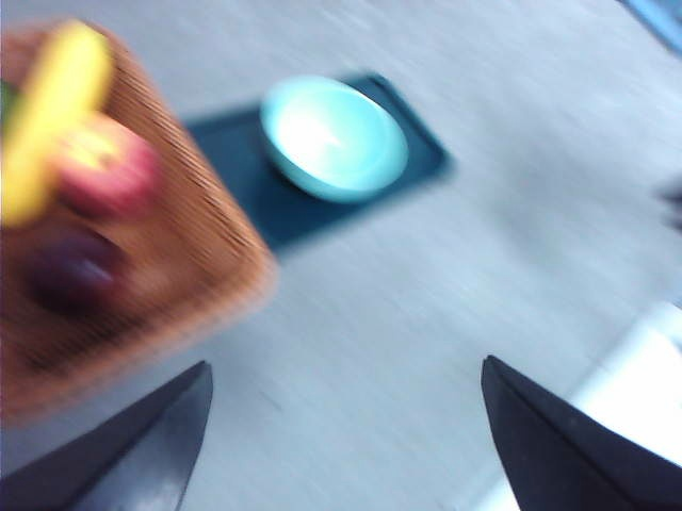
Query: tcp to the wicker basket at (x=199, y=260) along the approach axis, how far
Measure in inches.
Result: The wicker basket at (x=199, y=260): 10.0 in.
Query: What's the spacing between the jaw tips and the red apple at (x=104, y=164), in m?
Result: 0.284 m from the fingertips.
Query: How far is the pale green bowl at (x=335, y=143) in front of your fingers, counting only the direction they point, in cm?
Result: Approximately 39.0 cm.
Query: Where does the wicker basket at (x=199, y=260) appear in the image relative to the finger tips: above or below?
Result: The wicker basket at (x=199, y=260) appears above the finger tips in the image.
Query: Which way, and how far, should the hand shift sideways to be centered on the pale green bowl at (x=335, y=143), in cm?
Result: It comes to 1.5 cm to the left.
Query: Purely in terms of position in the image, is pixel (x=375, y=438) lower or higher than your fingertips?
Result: Pixel (x=375, y=438) is lower in the image.
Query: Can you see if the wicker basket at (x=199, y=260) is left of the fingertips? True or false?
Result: true
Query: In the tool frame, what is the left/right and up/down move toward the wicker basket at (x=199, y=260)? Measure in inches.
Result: It's 4.7 in to the left and 2.6 in down.
